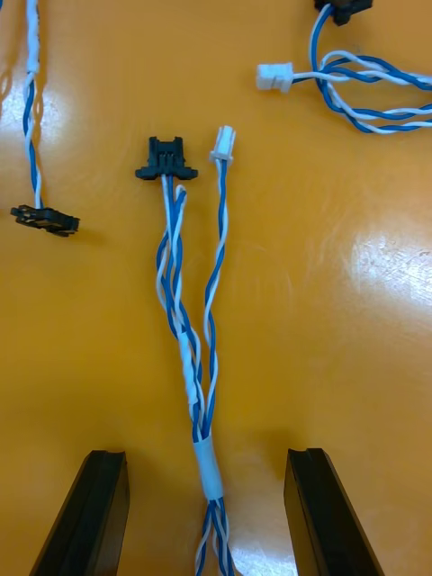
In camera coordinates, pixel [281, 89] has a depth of 3.6 inches.
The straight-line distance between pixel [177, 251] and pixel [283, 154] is 1.5 inches.
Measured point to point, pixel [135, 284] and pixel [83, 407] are 1.5 inches apart.
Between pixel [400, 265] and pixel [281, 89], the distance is 2.3 inches.
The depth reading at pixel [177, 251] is 3.7 inches.
